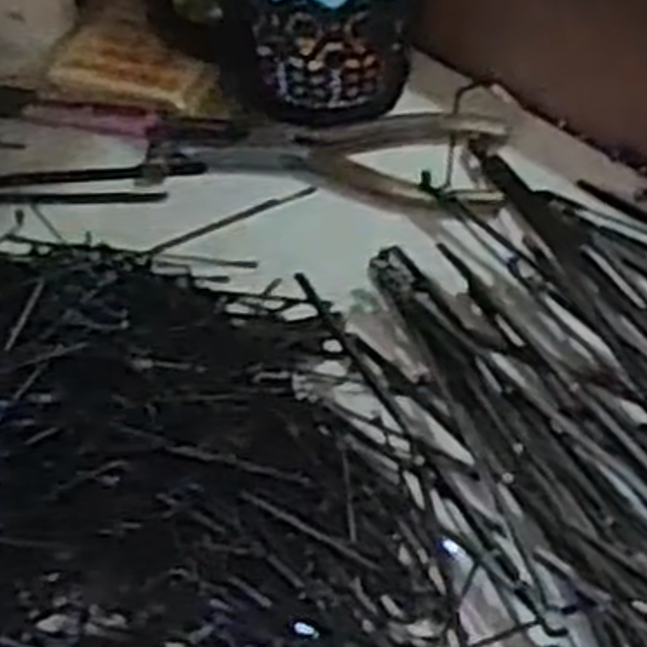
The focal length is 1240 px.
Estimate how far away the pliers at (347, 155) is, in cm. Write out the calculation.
Edges: (147, 138), (506, 138)
Actual size parallel to the image plane ~ 17.1 cm
Apparent size = 506 - 147 = 359 px
Distance = focal length * actual size / apparent size = 1240 * 17.1 / 359 = 59.1 cm
